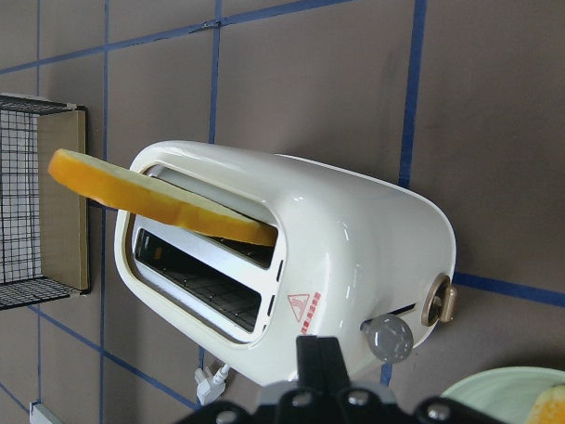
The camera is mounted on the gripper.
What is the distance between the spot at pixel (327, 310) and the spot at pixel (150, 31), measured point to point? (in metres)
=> 0.508 m
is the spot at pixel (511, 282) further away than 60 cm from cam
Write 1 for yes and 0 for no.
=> 0
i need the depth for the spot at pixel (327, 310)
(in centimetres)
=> 22.4 cm
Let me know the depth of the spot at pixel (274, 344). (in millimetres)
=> 246 mm
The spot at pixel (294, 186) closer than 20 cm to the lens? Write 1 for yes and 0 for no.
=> 0
